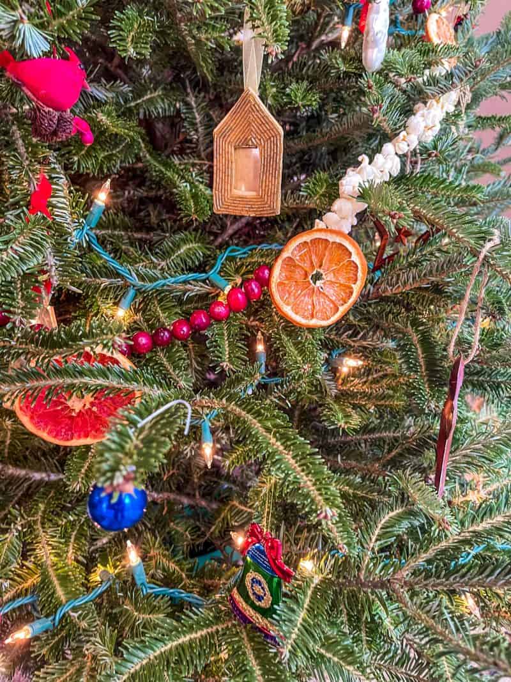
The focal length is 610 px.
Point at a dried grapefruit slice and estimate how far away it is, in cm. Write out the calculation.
Pixel: (74, 408)
Edge pixels: (29, 430), (133, 365)
Apparent size = √((133 − 29)² + (430 − 365)²) = 123 px
Physical size ≈ 8.5 cm
Depth = focal length × physical size ÷ apparent size = 610 × 8.5 ÷ 123 = 42.2 cm
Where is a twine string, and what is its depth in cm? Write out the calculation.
Pixel: (479, 303)
Edge pixels: (453, 362), (495, 234)
Apparent size = √((495 − 453)² + (362 − 234)²) = 135 px
Physical size ≈ 9.0 cm
Depth = focal length × physical size ÷ apparent size = 610 × 9.0 ÷ 135 = 40.7 cm
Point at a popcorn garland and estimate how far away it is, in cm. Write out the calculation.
Pixel: (387, 160)
Edge pixels: (324, 225), (455, 90)
Apparent size = √((455 − 324)² + (225 − 90)²) = 188 px
Physical size ≈ 14.1 cm
Depth = focal length × physical size ÷ apparent size = 610 × 14.1 ÷ 188 = 45.8 cm
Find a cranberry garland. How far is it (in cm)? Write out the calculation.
Pixel: (200, 316)
Edge pixels: (123, 354), (269, 279)
Apparent size = √((269 − 123)² + (354 − 279)²) = 164 px
Physical size ≈ 12.6 cm
Depth = focal length × physical size ÷ apparent size = 610 × 12.6 ÷ 164 = 46.9 cm
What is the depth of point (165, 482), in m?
0.547
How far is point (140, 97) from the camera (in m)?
0.467
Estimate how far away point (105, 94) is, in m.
0.448
